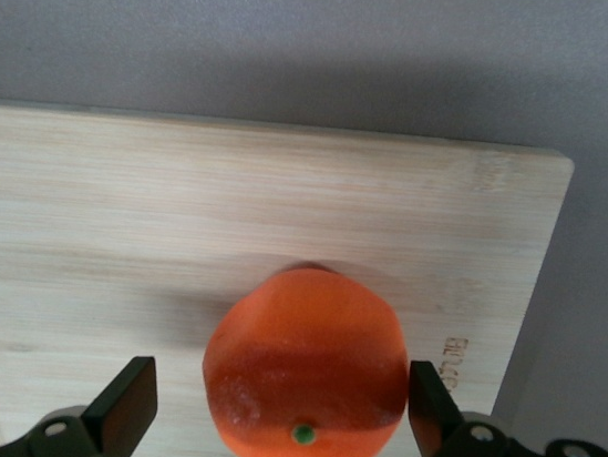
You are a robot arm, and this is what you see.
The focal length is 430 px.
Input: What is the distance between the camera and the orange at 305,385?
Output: 13.3 cm
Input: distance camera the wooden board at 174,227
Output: 17.1 cm
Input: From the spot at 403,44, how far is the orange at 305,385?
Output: 12.3 cm
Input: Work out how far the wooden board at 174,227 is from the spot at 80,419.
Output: 7.7 cm
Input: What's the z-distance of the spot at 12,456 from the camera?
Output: 10.4 cm
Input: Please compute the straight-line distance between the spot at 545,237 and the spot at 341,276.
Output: 8.4 cm
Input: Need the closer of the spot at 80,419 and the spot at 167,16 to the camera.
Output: the spot at 80,419
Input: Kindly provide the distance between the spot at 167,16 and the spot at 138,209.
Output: 7.2 cm
